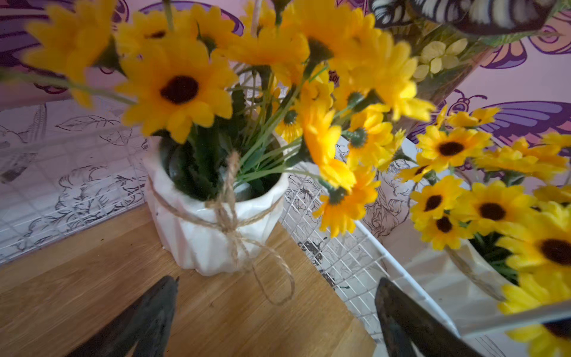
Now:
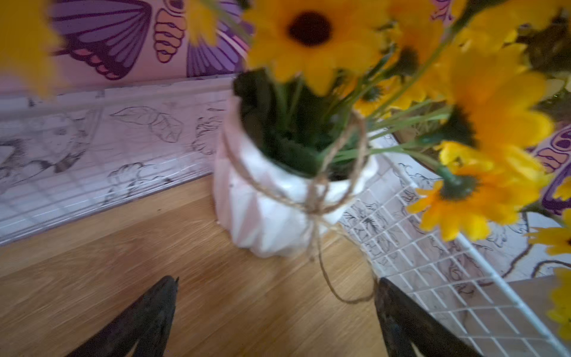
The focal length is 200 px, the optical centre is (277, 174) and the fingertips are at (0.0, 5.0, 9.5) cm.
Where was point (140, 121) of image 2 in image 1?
[87, 130]
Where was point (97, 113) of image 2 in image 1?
[41, 125]
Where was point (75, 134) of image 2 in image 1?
[19, 146]
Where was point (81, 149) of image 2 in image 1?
[27, 159]
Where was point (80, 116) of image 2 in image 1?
[23, 129]
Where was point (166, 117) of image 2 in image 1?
[113, 124]
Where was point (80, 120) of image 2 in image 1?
[24, 133]
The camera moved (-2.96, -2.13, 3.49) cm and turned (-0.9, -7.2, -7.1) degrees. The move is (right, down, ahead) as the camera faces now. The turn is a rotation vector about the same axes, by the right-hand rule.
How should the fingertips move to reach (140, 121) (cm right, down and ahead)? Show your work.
Match in image 1: (87, 130)
Lens distortion: small
Corrected for the turn = (87, 130) rotated by (0.9, 7.2, 7.1) degrees = (135, 112)
Parallax in y = 112 - 121 = -9 px, too small to triangulate
Estimated depth ≈ 19.6 cm
Right of the camera ≈ -13.3 cm
Down from the camera ≈ -4.9 cm
From the fingertips = (right, down, depth) - fingertips = (-13.3, -4.9, 19.6) - (0.0, 5.0, 9.5) = (-13.3, -9.9, 10.1) cm
Would the fingertips close on that exact spot? no
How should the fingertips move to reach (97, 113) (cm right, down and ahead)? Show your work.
Match in image 1: (41, 125)
Lens distortion: small
Corrected for the turn = (41, 125) rotated by (0.9, 7.2, 7.1) degrees = (99, 104)
Parallax in y = 104 - 113 = -9 px, too small to triangulate
Estimated depth ≈ 18.8 cm
Right of the camera ≈ -16.8 cm
Down from the camera ≈ -5.4 cm
From the fingertips = (right, down, depth) - fingertips = (-16.8, -5.4, 18.8) - (0.0, 5.0, 9.5) = (-16.8, -10.4, 9.3) cm
Would the fingertips close on that exact spot? no
